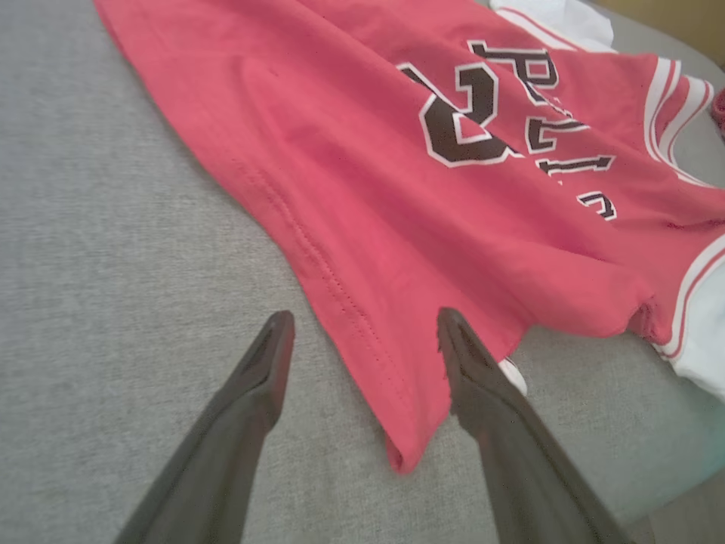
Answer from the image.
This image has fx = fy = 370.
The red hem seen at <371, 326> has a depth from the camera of 16.1 centimeters.
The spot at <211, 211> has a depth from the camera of 16.3 centimeters.
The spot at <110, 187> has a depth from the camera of 15.2 centimeters.
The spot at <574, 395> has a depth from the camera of 20.4 centimeters.
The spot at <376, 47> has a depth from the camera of 21.5 centimeters.
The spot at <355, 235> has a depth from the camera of 17.8 centimeters.
